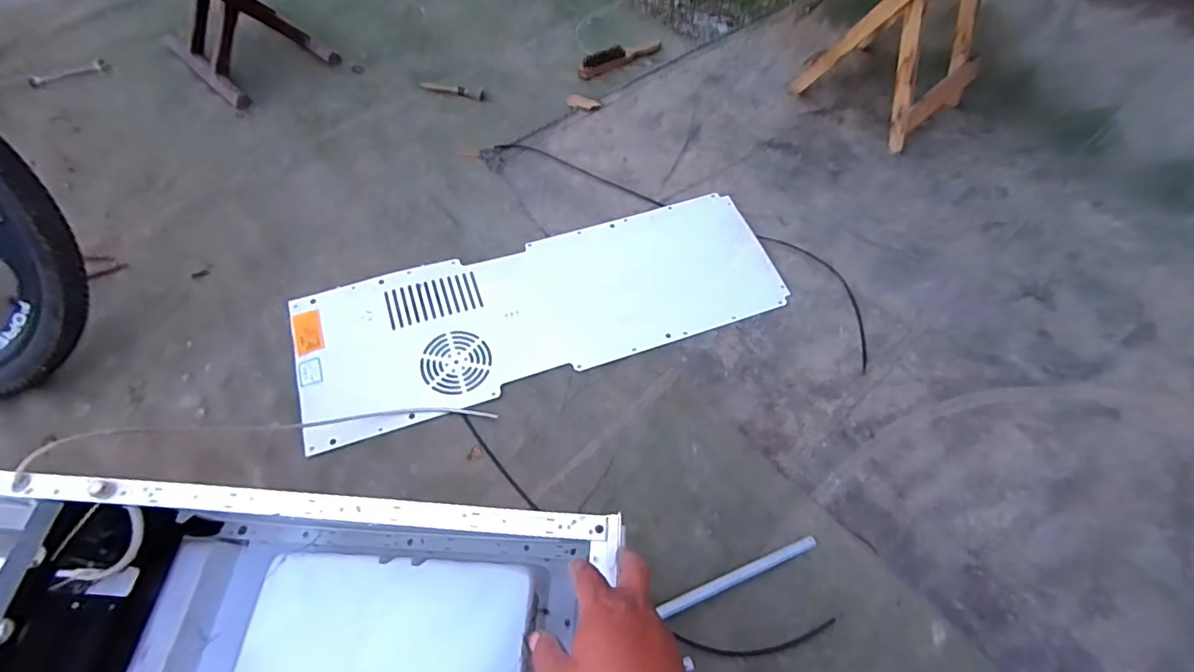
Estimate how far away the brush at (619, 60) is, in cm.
127.2
